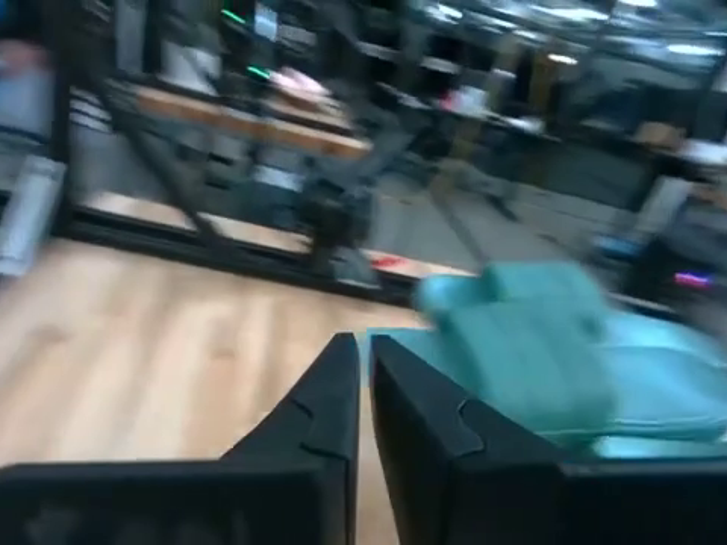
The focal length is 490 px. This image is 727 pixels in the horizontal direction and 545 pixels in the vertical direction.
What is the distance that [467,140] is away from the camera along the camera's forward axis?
14.898ft

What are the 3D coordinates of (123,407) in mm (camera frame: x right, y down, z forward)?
(-211, 119, 418)

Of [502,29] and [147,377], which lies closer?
[147,377]

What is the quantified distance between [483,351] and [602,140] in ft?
16.172

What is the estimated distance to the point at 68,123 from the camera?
22.15 inches

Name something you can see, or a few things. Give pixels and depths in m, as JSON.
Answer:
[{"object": "slides", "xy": [573, 356], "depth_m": 0.295}]

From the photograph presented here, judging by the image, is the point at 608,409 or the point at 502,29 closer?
the point at 608,409

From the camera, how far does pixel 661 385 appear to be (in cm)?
33.9

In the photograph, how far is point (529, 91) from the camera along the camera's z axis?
4.434 metres

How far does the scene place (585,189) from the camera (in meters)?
4.739

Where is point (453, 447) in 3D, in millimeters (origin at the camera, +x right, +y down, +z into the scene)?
(11, 22, 64)

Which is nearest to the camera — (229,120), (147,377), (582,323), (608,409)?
(608,409)

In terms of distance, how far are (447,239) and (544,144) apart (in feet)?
5.579

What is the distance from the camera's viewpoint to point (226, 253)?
67.3 centimetres

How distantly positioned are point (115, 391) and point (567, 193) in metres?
4.875

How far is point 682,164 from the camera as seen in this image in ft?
11.888

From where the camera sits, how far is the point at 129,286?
0.576 meters

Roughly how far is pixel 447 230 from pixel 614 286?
1.182 m
